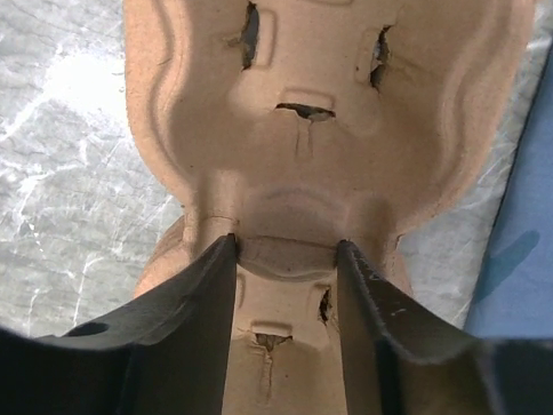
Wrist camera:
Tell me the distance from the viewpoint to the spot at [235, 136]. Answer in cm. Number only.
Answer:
15.1
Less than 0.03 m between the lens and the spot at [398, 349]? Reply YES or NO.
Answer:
NO
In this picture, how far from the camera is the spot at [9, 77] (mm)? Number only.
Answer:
193
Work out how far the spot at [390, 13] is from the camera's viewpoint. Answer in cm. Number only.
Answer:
14.5
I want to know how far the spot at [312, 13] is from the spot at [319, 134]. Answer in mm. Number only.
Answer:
41
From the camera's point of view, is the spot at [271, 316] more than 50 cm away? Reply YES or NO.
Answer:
NO
